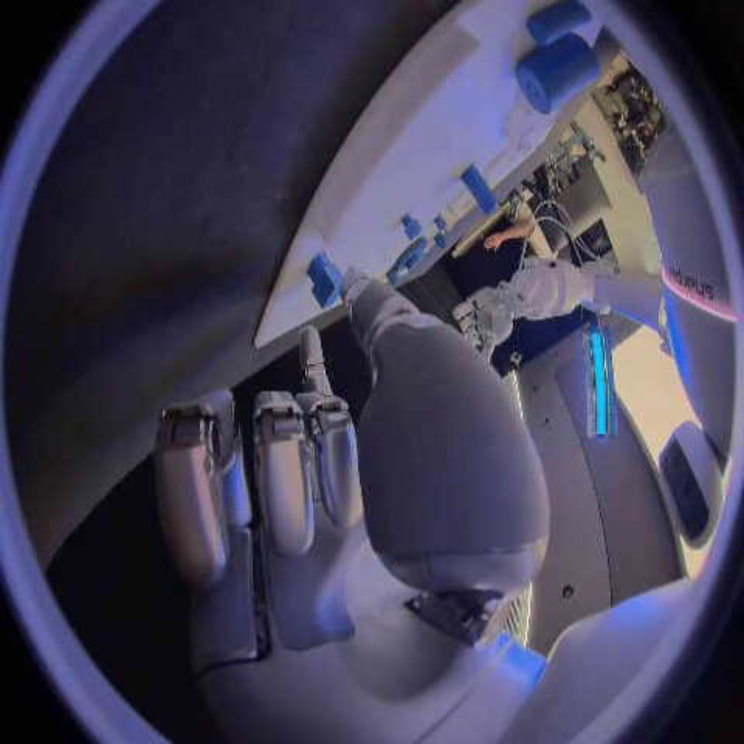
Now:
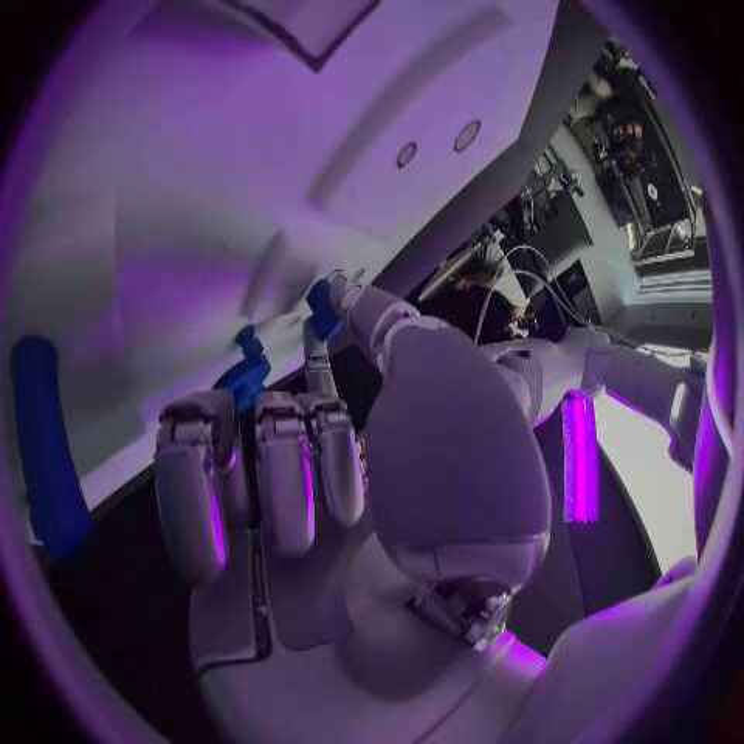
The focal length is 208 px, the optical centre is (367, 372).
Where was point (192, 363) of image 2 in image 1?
[426, 220]
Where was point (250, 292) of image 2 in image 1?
[457, 196]
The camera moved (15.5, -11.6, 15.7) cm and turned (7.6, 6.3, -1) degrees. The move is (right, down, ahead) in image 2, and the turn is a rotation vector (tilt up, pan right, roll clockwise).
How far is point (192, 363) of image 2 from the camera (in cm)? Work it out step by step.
In image 1: (426, 220)
Lens distortion: too large to triangulate
Depth by eye ≈ 9.8 cm
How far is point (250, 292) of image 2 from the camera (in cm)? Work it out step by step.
In image 1: (457, 196)
Lens distortion: too large to triangulate
Depth by eye ≈ 9.6 cm
